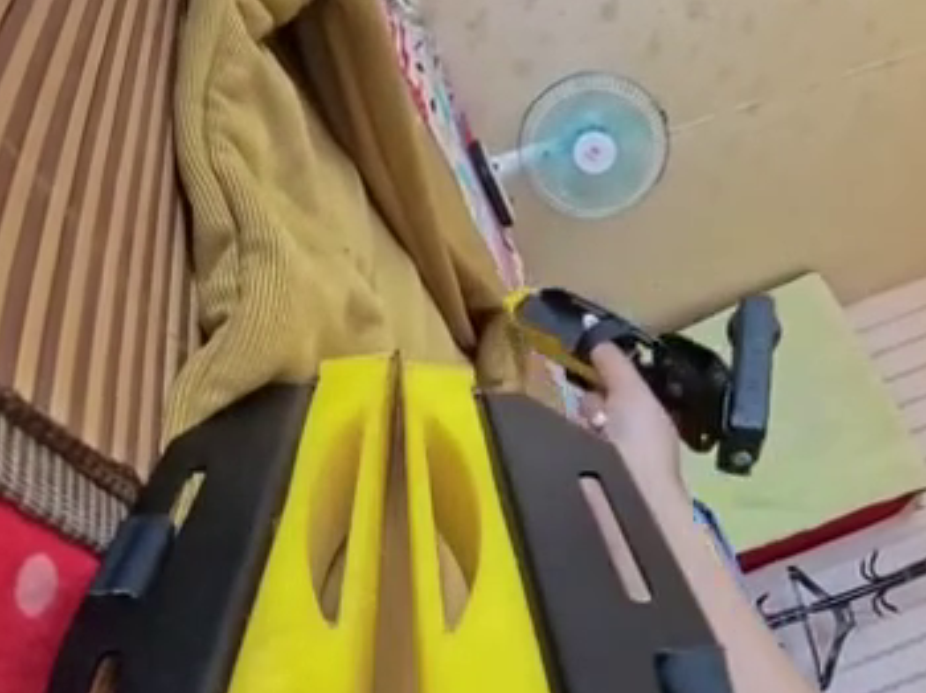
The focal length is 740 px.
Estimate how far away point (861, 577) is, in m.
2.457
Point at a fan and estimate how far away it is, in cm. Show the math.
Pixel: (596, 146)
Edges: (527, 111), (656, 178)
Span in the image = sqrt((656 - 527)**2 + (178 - 111)**2) = 145 px
Real span ~ 38.9 cm
Depth = focal length * real span / span in the image = 740 * 38.9 / 145 = 198.5 cm
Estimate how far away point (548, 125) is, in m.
1.890
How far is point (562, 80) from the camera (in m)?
1.828
